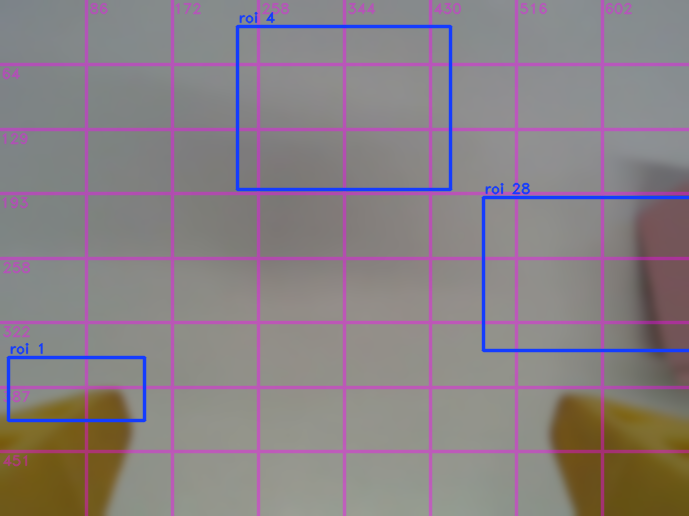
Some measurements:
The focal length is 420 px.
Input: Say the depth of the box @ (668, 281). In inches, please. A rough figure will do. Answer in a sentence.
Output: The depth is 10 in.
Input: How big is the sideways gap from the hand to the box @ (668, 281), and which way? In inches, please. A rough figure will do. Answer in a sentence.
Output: It's 8 in right.
